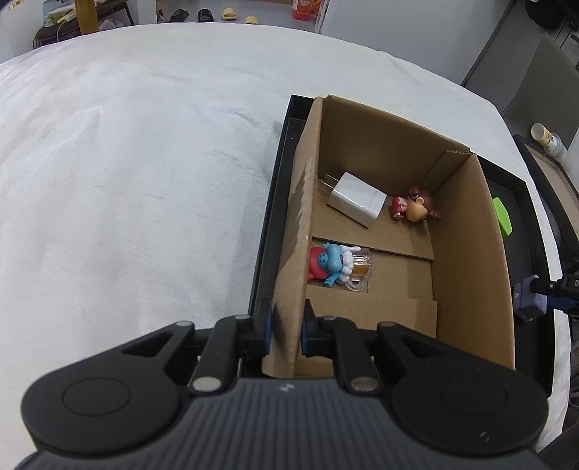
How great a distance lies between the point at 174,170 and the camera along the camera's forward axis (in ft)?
0.841

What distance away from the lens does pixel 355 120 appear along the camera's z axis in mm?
198

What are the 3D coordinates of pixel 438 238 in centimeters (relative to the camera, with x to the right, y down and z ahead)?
(15.3, -0.3, 23.8)

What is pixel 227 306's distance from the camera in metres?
0.208

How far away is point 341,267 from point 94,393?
0.189 meters

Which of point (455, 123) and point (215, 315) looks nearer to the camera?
point (215, 315)

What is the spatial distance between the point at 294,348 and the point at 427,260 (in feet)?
0.652

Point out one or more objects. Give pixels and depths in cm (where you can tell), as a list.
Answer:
- black tray (270,224): 23.5 cm
- white charger (356,204): 23.0 cm
- cardboard box (293,231)
- white cloth (137,173): 25.0 cm

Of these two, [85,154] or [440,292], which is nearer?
[440,292]

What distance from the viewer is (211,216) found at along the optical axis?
0.239 meters

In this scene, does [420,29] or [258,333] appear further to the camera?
[420,29]

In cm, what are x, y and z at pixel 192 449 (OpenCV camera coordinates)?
(-1.8, 4.0, 3.8)

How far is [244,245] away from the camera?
0.762 ft

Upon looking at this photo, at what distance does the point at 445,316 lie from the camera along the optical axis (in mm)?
206

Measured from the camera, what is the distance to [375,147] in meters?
0.219

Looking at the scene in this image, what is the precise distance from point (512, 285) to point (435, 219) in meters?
0.182

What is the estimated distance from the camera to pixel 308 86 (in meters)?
0.365

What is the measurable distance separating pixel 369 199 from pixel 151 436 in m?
0.233
